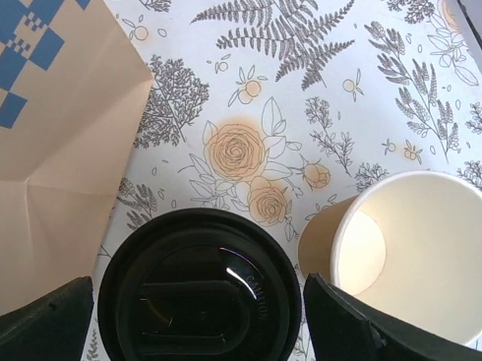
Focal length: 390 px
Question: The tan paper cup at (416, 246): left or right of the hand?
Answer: Right

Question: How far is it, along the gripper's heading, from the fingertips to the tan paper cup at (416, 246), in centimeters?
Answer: ~5.9 centimeters

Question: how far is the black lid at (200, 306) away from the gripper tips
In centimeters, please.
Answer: ~1.0 centimeters

